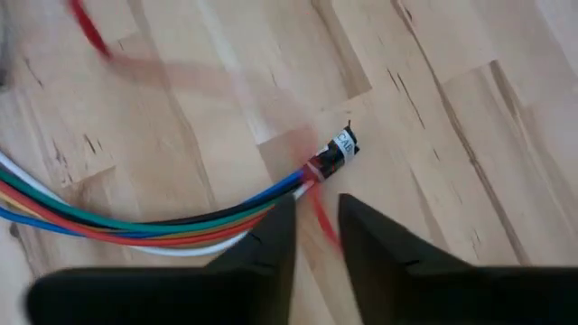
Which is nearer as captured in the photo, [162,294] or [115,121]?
[162,294]

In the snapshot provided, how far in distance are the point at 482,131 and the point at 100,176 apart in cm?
25.9

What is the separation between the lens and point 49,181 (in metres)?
0.194

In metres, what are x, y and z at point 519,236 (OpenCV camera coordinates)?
(0.150, 0.050, 0.187)

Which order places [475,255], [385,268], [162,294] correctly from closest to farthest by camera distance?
[162,294] < [385,268] < [475,255]

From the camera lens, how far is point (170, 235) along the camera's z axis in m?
0.176

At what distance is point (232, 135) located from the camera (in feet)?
0.645

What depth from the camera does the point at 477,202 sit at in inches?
7.46

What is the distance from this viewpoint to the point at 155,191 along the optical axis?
193mm

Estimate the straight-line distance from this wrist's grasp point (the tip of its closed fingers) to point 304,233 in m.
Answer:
0.085

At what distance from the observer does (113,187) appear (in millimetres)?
193

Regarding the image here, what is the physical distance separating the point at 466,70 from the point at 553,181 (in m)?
0.092

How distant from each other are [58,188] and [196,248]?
10.4cm

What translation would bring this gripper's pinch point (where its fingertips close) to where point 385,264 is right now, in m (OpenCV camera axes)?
(0.012, 0.005, -0.043)

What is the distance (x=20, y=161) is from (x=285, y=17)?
207 millimetres

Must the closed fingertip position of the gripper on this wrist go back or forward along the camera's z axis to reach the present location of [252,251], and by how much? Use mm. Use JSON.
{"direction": "back", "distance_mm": 45}

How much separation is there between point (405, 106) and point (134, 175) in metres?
0.189

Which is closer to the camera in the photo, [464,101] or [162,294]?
[162,294]

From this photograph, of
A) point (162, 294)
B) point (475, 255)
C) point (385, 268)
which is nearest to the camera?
point (162, 294)

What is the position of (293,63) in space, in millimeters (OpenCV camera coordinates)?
(4, -67, 202)

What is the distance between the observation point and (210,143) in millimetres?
196

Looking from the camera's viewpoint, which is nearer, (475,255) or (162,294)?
(162,294)

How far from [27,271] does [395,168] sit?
0.819 feet

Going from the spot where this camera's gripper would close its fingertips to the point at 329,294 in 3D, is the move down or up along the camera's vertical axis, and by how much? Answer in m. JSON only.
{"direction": "down", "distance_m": 0.067}

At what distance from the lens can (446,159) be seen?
19.3 cm

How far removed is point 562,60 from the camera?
199 mm

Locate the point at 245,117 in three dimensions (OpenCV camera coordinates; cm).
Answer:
(-2.9, -2.9, 19.8)
